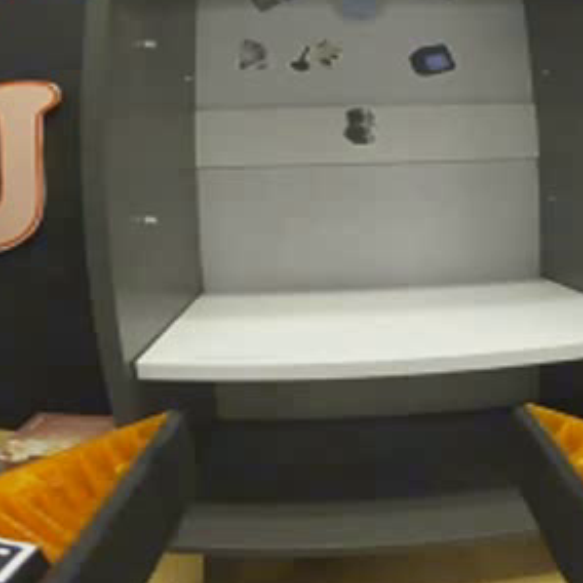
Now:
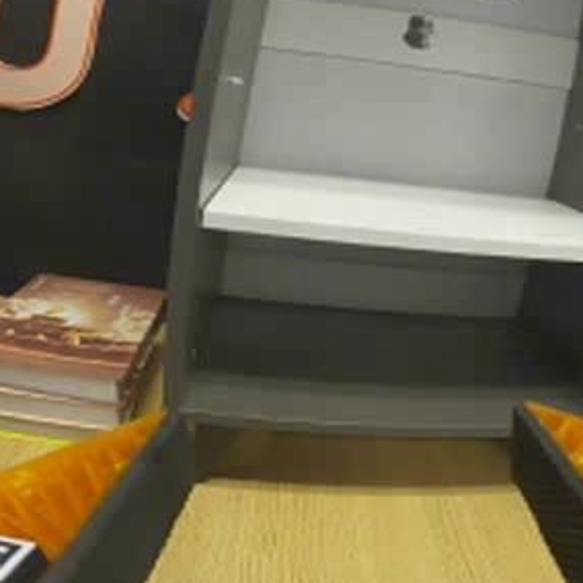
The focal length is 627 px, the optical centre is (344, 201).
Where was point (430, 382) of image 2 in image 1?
[433, 500]
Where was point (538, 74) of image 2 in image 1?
[499, 148]
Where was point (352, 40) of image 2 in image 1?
[290, 144]
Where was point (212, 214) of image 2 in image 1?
[149, 365]
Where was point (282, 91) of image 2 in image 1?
[230, 210]
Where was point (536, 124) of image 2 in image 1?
[510, 202]
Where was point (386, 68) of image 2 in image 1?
[334, 170]
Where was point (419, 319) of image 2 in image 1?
[423, 425]
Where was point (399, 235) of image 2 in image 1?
[349, 367]
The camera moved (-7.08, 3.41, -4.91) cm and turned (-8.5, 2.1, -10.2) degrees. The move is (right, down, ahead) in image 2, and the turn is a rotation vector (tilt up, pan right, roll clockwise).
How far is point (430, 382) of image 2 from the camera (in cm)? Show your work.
In image 1: (433, 500)
Lens distortion: too large to triangulate
Depth ~ 57.8 cm
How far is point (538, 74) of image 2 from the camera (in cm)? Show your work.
In image 1: (499, 148)
Lens distortion: too large to triangulate
Depth ~ 75.3 cm
